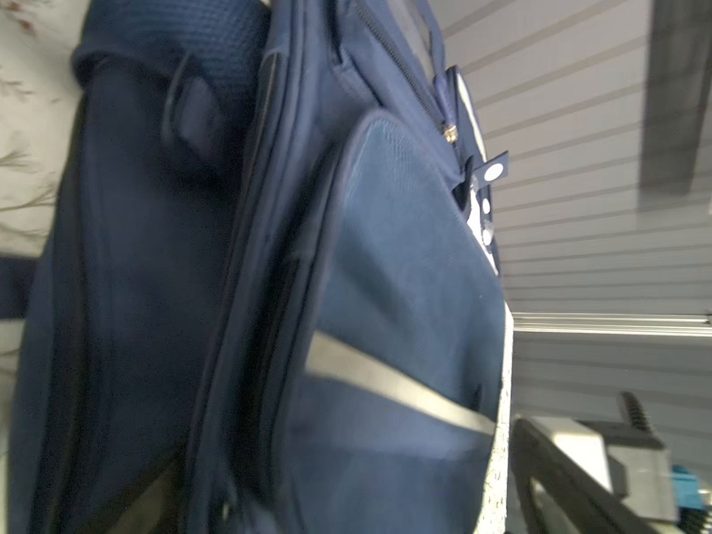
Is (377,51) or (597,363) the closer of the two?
(377,51)

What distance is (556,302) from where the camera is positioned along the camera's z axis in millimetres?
805

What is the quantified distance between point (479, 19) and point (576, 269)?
21.60 inches

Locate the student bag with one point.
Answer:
(394, 277)

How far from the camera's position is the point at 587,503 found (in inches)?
2.42

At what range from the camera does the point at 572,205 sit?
1.874ft

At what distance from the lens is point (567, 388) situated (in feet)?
2.49

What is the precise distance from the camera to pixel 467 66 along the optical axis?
453 millimetres

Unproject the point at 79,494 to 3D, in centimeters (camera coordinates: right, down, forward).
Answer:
(-8.3, 6.4, 9.0)

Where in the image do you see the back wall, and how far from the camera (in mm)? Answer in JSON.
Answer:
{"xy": [602, 208], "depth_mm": 555}

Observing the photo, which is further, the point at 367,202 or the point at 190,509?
the point at 367,202

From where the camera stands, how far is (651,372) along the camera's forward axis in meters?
0.69

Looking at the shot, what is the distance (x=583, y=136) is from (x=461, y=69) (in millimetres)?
220

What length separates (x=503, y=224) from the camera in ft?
2.17

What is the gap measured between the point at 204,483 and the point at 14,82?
0.17 metres

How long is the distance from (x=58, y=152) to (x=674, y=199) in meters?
0.77

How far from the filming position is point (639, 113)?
0.42 m

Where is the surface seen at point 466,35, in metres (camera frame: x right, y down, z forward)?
(0.158, -0.308, 0.424)

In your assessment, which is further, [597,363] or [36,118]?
[597,363]
